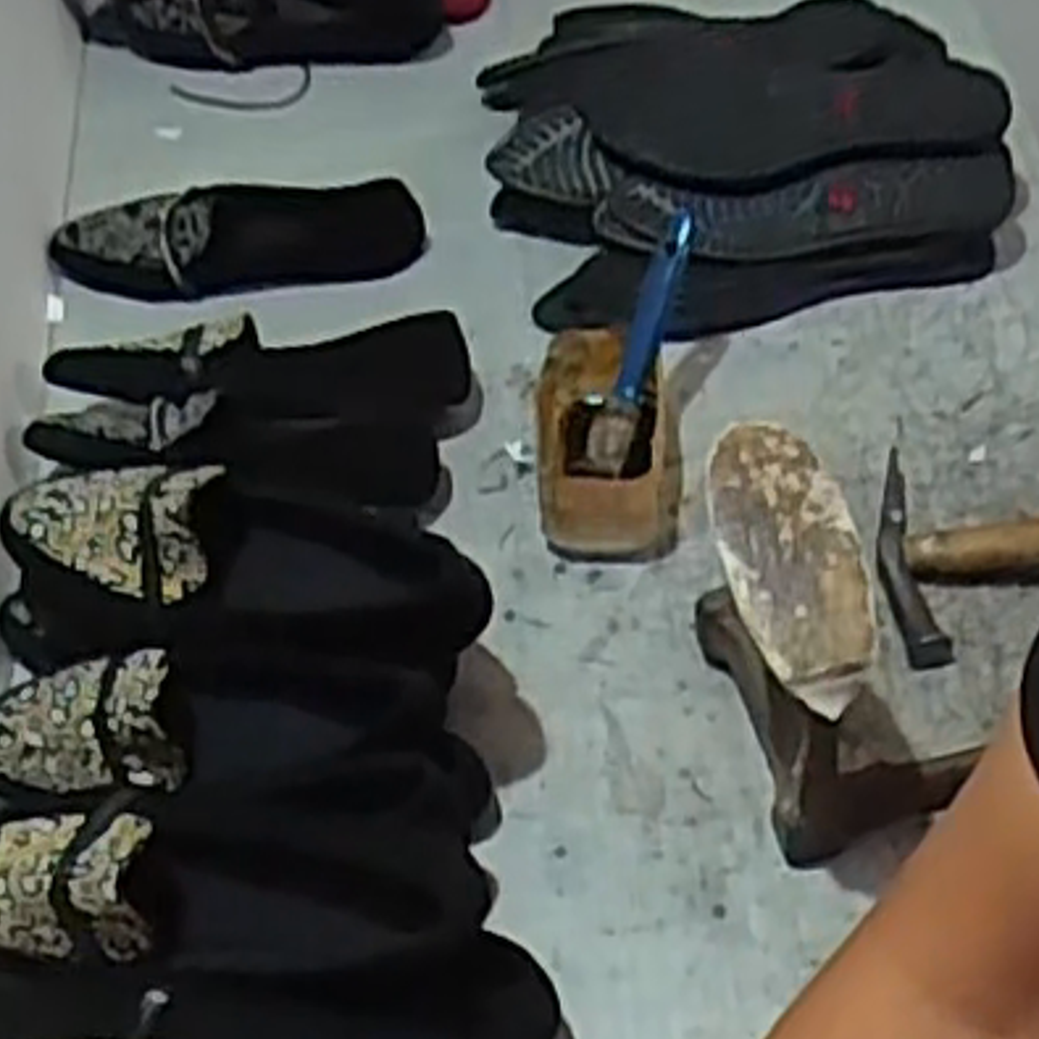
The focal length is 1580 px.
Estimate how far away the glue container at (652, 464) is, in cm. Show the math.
Opposite edges: (604, 329), (612, 562)
Actual size ≈ 13.8 cm
Size in pixels = sqrt((612 - 604)^2 + (562 - 329)^2) = 233 px
Depth = focal length * actual size / size in pixels = 1580 * 13.8 / 233 = 93.6 cm
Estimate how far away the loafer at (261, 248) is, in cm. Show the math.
Opposite edges: (48, 261), (425, 219)
Actual size ≈ 25.2 cm
Size in pixels = sqrt((425 - 48)^2 + (261 - 219)^2) = 379 px
Depth = focal length * actual size / size in pixels = 1580 * 25.2 / 379 = 105.1 cm
